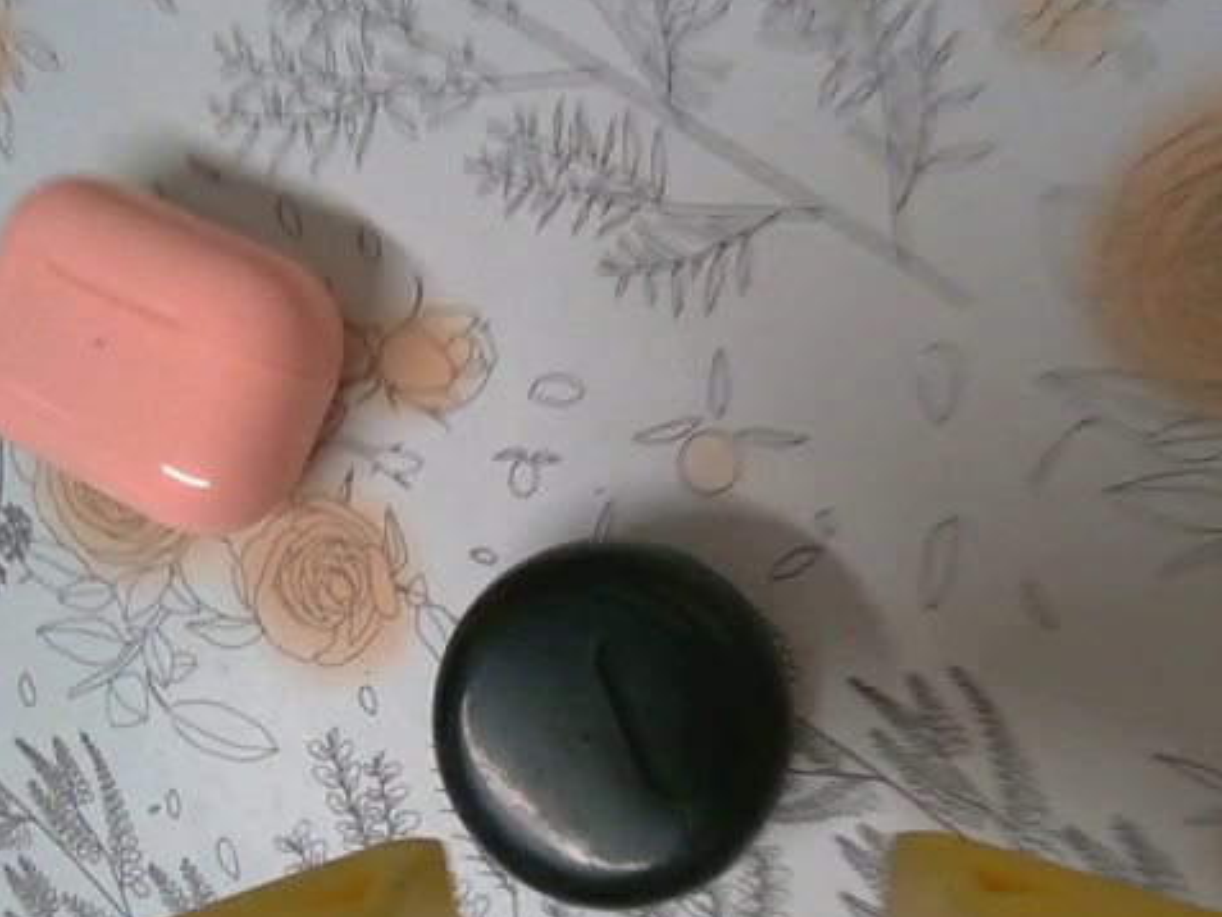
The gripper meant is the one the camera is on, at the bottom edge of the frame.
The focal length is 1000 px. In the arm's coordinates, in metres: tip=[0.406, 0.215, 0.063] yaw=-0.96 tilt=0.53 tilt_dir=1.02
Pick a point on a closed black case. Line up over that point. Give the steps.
Closed black case: at (613, 723)
Where the gripper would land: (728, 797)
Error right in the image: about -0.014 m
Error up in the image: about 0.009 m
Image right, in the arm's axes = (cos(yaw), sin(yaw)) = (cos(-0.96), sin(-0.96)) = (0.574, -0.819)
Image up, in the arm's axes = (-sin(yaw), cos(yaw)) = (0.819, 0.574)
Move = error right * image right + error up * image up = -0.014 * (0.574, -0.819) + 0.009 * (0.819, 0.574) = (-0.001, 0.017) m
New position = tip + move = (0.406, 0.215) + (-0.001, 0.017) = (0.405, 0.232) m
Distance to move = sqrt((-0.001)^2 + 0.017^2) = 0.017 m
Lined up already (within 0.02 m)? 0.017 < 0.02, so yes
